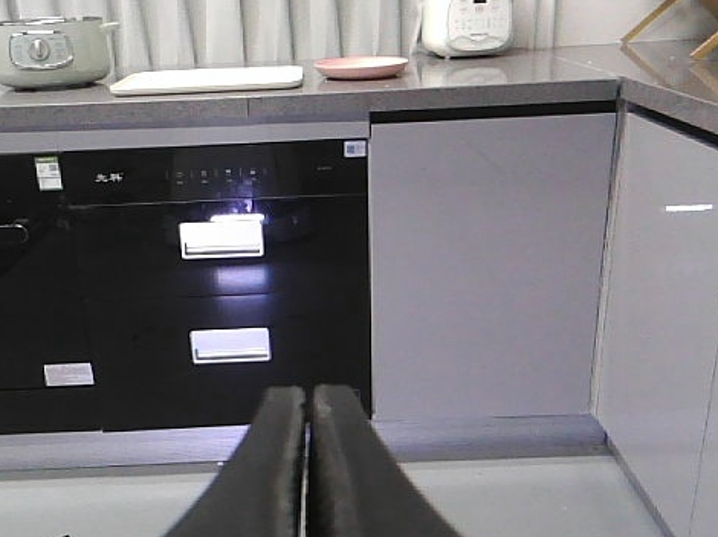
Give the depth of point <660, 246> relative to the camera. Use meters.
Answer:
1.31 m
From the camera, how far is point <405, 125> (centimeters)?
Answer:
143 cm
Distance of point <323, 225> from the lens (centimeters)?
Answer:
150 cm
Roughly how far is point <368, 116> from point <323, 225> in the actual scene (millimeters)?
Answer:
232 mm
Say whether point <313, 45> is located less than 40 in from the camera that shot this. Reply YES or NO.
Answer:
NO
